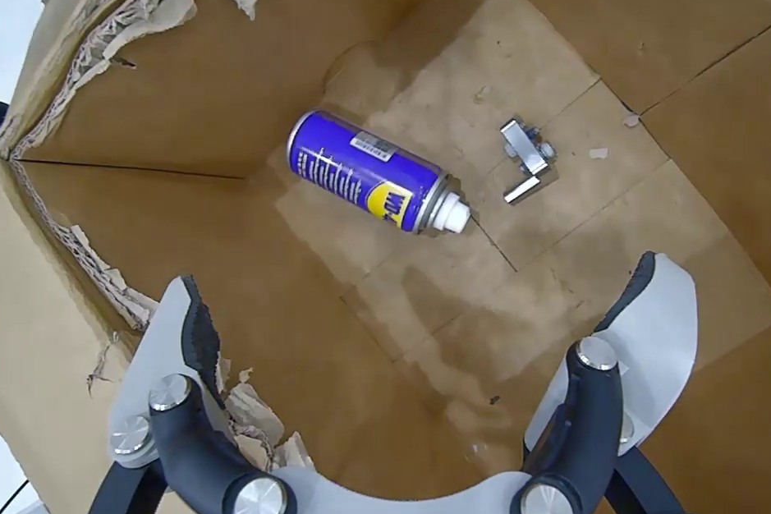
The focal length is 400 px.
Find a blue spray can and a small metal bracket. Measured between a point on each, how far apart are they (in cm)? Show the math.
Blue spray can: pixel (387, 181), depth ≈ 23.2 cm
Small metal bracket: pixel (525, 145), depth ≈ 23.0 cm
Offset in the image plane ≈ 8.4 cm
Depth offset = 23.2 − 23.0 = 0.2 cm
Distance = √(offset in the image plane² + depth offset²) = √(8.4² + 0.2²) = 8.4 cm
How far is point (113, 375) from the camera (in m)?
0.144
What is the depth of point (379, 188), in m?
0.233
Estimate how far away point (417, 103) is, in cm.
26.3
